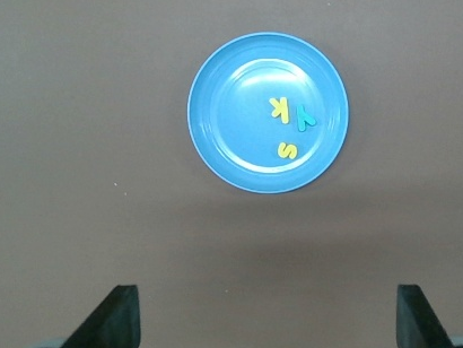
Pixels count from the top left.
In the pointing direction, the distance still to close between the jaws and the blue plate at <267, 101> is 15.5 in.
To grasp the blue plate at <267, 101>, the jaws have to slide left.
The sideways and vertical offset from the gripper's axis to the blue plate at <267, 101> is 1.1 in to the left and 2.5 in up.
